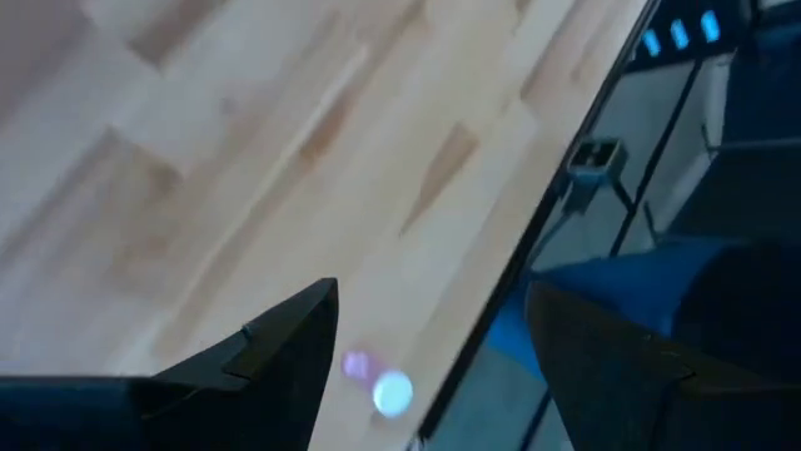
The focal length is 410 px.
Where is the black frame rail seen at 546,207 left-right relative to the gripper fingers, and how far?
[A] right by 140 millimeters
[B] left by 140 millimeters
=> [A] right by 140 millimeters
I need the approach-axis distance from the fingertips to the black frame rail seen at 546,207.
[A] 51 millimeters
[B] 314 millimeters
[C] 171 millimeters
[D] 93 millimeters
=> [B] 314 millimeters
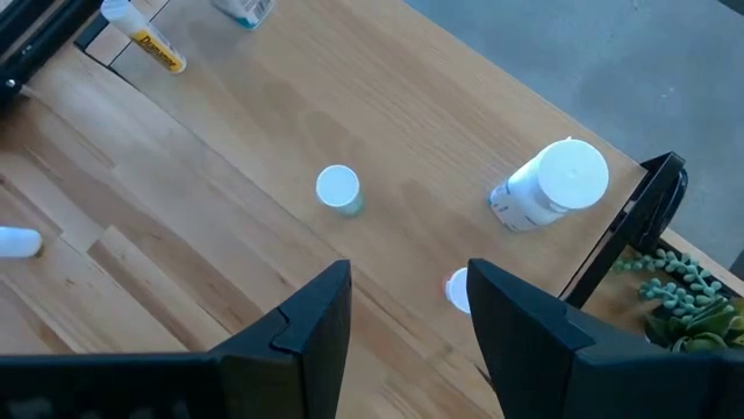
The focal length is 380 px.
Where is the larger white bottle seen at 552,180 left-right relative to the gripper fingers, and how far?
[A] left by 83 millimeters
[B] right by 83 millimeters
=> [B] right by 83 millimeters
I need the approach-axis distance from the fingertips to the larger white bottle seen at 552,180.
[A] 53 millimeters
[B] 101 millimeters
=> [B] 101 millimeters
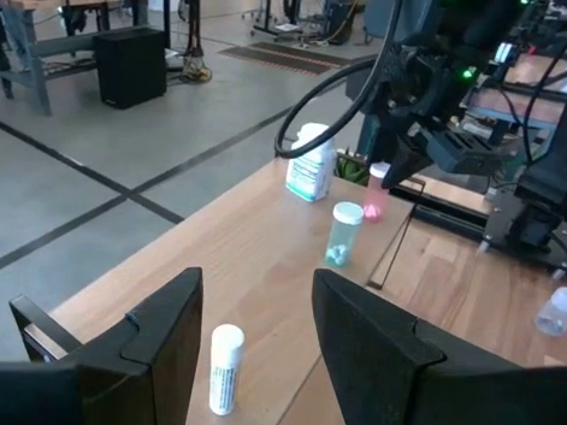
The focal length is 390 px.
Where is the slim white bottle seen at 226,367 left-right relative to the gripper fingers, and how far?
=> left by 11 millimeters
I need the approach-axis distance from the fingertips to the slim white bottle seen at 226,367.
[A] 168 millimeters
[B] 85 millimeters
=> [B] 85 millimeters
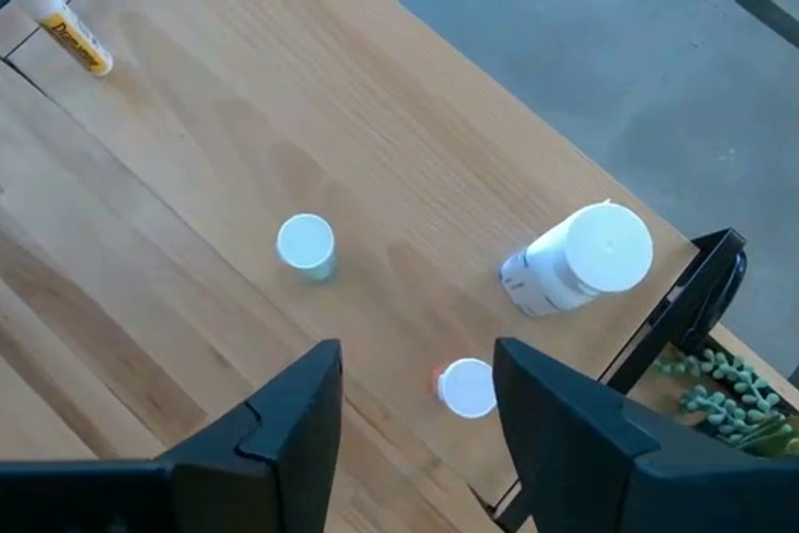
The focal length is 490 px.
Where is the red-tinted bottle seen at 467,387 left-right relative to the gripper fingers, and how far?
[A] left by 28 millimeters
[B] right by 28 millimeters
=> [B] right by 28 millimeters
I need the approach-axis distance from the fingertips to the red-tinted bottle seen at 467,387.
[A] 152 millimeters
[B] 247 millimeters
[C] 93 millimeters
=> [C] 93 millimeters
